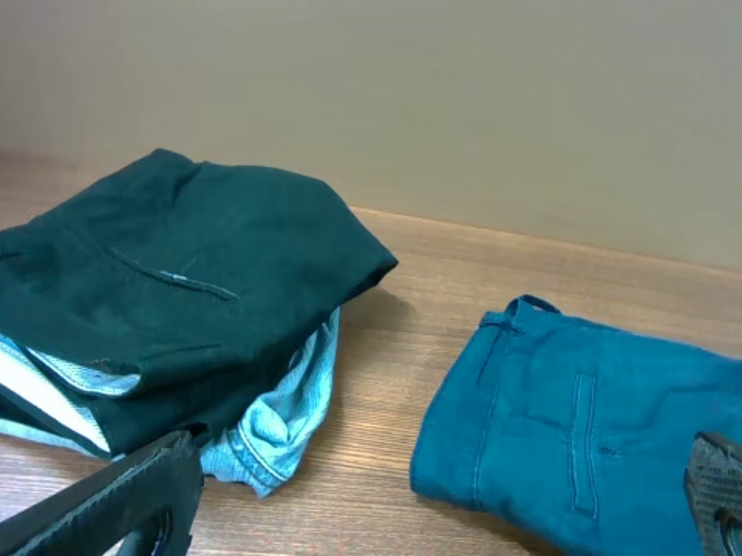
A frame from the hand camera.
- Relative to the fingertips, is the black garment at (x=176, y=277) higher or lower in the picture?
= higher
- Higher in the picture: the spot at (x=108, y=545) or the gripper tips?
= the gripper tips
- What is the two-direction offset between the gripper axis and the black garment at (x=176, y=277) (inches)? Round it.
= left by 7, then down by 3
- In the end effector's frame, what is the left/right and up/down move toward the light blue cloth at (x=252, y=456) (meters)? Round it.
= left by 0.10, then down by 0.12
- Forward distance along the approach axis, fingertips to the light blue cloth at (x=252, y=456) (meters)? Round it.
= 0.12
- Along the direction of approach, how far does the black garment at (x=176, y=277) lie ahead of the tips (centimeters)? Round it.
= 22
